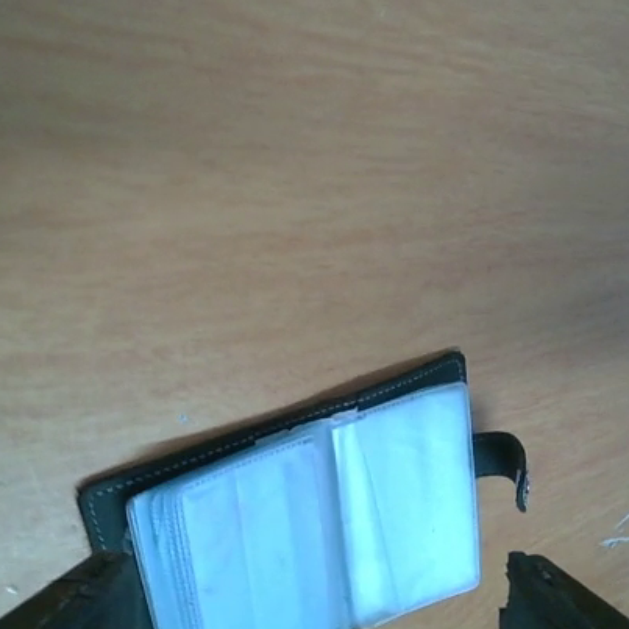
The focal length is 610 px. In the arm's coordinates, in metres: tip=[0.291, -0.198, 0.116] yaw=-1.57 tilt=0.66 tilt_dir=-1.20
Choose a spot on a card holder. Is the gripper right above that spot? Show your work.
Card holder: at (103, 498)
Where the gripper would land: (111, 418)
Gap right in the image ≈ -0.005 m
Gap up in the image ≈ -0.023 m
Image right, in the arm's axes = (cos(yaw), sin(yaw)) = (cos(-1.57), sin(-1.57)) = (0.001, -1.000)
Image up, in the arm's axes = (-sin(yaw), cos(yaw)) = (1.000, 0.001)
Move = gap right · image right + gap up · image up = -0.005 · (0.001, -1.000) + (-0.023) · (1.000, 0.001) = (-0.023, 0.005) m
Target = tip + move = (0.291, -0.198) + (-0.023, 0.005) = (0.268, -0.193) m
Distance to move = √((-0.023)² + 0.005²) = 0.024 m
Lined up (within 0.02 m)? 0.024 ≥ 0.02, so no
